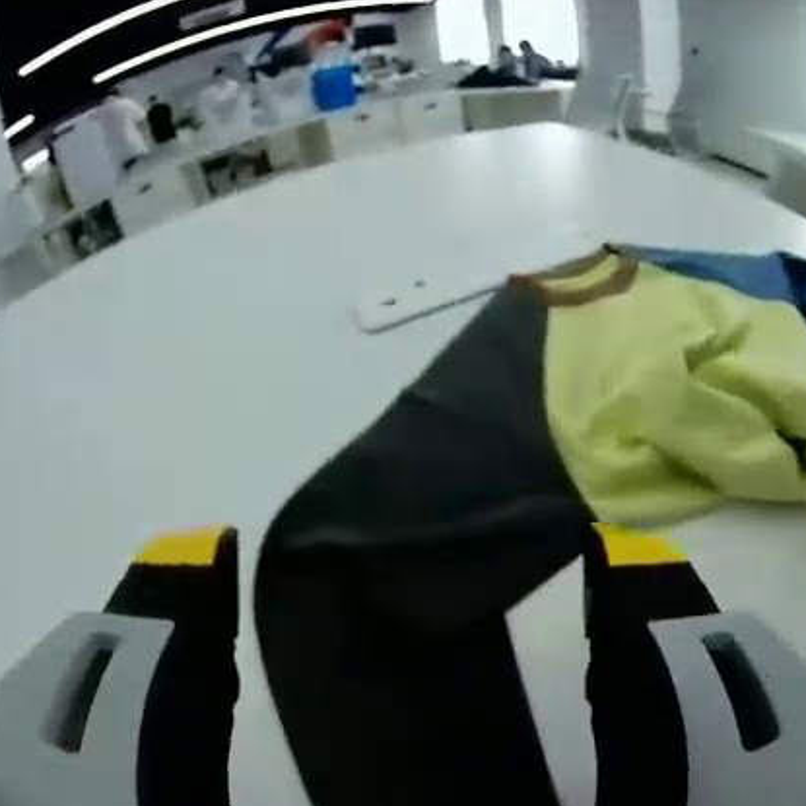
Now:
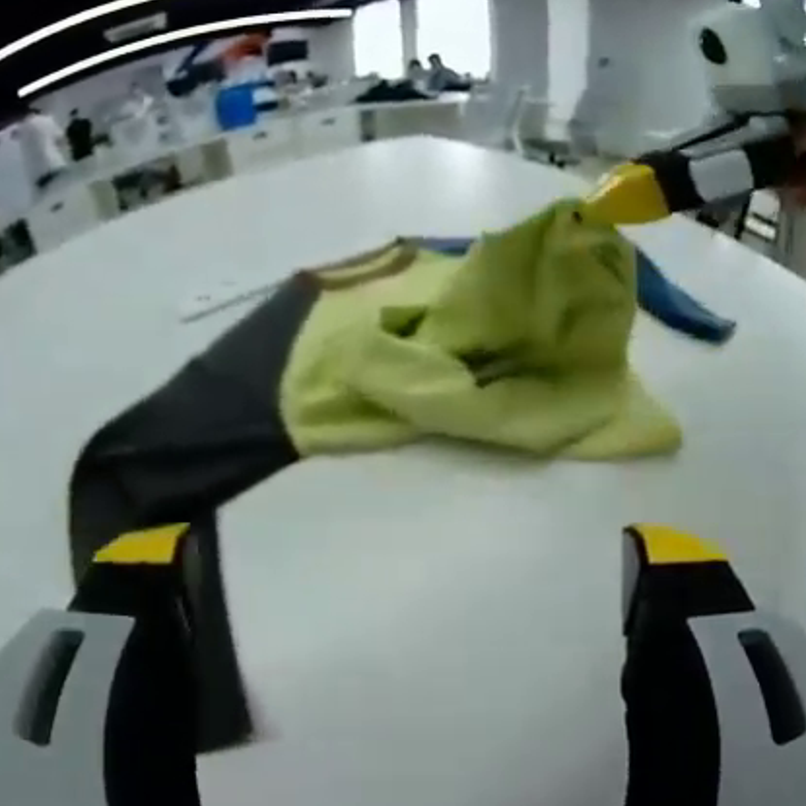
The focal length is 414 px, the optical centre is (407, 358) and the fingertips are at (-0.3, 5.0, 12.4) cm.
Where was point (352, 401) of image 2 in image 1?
[659, 464]
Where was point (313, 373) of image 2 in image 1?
[596, 424]
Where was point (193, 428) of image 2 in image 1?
[448, 500]
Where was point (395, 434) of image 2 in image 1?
[703, 502]
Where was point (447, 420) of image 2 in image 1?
[760, 485]
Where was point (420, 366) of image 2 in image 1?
[736, 425]
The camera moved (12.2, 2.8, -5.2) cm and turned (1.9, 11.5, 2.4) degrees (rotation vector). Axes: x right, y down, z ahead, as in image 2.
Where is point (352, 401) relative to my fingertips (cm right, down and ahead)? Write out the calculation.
Same point in image 1: (659, 464)
Lens distortion: too large to triangulate
Depth by eye ≈ 24.0 cm
Right of the camera = (x − centre x) × depth ÷ focal length = (352 − 407) × 24.0 ÷ 414 = -3.2 cm
Down from the camera = (y − centre y) × depth ÷ focal length = (401 − 358) × 24.0 ÷ 414 = 2.5 cm
Offset = (right, down, depth) − fingertips = (-3.2, 2.5, 24.0) − (-0.3, 5.0, 12.4) = (-2.9, -2.5, 11.6) cm
Would closing now pinch that exact spot? no
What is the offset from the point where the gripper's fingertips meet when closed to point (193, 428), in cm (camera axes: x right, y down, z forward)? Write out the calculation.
Same point in image 1: (448, 500)
Lens distortion: too large to triangulate
Depth by eye ≈ 23.5 cm
Right of the camera ≈ -13.6 cm
Down from the camera ≈ 4.5 cm
Offset = (right, down, depth) − fingertips = (-13.6, 4.5, 23.5) − (-0.3, 5.0, 12.4) = (-13.3, -0.5, 11.1) cm
Would closing now pinch that exact spot? no
